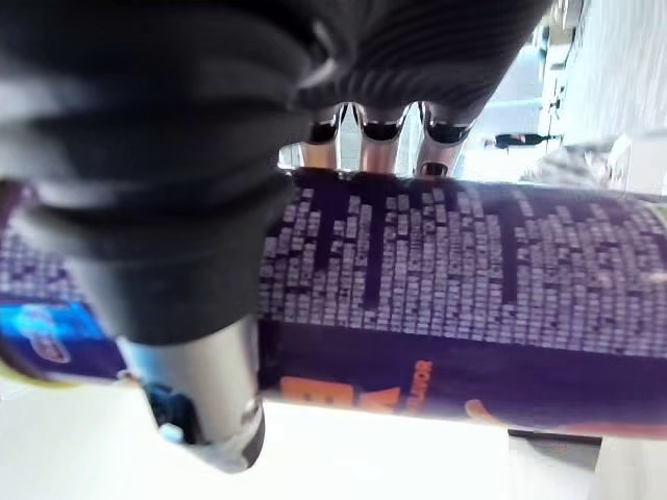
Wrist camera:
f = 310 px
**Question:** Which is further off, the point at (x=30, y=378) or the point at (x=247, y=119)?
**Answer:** The point at (x=30, y=378).

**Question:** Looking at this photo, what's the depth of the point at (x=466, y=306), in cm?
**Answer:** 7.5 cm.

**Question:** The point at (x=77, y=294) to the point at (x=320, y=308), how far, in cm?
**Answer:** 6.3 cm.

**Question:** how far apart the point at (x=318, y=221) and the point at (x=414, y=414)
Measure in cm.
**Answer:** 5.8 cm.

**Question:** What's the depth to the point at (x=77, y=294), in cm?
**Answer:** 8.2 cm.

